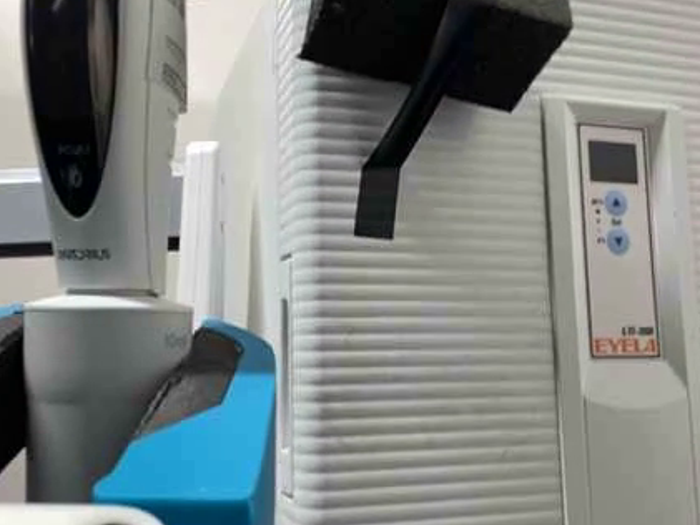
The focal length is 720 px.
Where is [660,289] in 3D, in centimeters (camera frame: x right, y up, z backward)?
(16.0, -1.4, -37.9)

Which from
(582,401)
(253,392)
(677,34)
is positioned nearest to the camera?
(253,392)

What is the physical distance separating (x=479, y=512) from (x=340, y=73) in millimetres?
211

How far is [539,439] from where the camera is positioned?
1.118 feet

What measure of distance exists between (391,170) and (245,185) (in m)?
0.144

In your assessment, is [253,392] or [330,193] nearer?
[253,392]

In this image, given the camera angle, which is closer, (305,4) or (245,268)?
(305,4)

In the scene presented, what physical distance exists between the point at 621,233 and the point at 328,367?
17.0 cm

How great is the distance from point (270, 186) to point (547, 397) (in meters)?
0.175

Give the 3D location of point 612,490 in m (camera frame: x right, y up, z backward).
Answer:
(0.124, -0.108, -0.346)

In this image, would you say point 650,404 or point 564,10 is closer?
point 564,10

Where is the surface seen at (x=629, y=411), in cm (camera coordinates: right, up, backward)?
(13.6, -7.3, -35.5)

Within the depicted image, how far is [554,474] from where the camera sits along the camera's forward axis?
34.0 cm

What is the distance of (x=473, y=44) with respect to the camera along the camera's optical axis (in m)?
0.299

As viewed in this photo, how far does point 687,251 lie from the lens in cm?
37.9

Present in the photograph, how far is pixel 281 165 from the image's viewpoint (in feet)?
1.170

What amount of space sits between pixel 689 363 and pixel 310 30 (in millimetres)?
247

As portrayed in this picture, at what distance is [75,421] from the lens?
11.1 centimetres

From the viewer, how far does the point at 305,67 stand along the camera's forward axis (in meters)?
0.338

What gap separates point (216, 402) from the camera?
0.325 ft

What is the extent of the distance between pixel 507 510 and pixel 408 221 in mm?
141

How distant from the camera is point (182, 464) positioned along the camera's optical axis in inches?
3.17

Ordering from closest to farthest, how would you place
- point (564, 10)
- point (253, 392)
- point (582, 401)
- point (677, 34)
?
point (253, 392)
point (564, 10)
point (582, 401)
point (677, 34)
